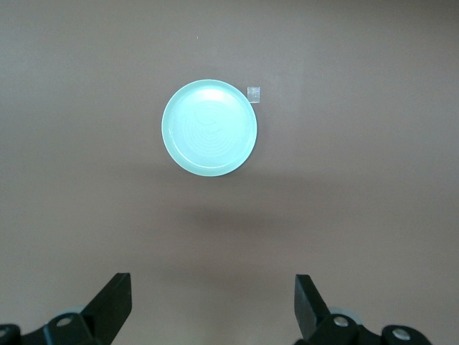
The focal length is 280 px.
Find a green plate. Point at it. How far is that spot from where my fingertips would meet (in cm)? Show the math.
Where the fingertips would meet: at (214, 280), depth ≈ 16.4 cm
Green plate: at (209, 127), depth ≈ 54.9 cm
Ahead = object depth - fingertip depth = 54.9 - 16.4 = 38.5 cm
Right of the fingertips ≈ -3.3 cm
Down from the fingertips ≈ -15.7 cm
Distance = sqrt(ahead^2 + right^2 + down^2) = sqrt(38.5^2 + (-3.3)^2 + (-15.7)^2) = 41.7 cm
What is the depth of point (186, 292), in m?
0.625
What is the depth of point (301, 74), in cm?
52.4
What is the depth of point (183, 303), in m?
0.631
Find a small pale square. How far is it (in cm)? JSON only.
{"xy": [253, 93], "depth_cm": 53.6}
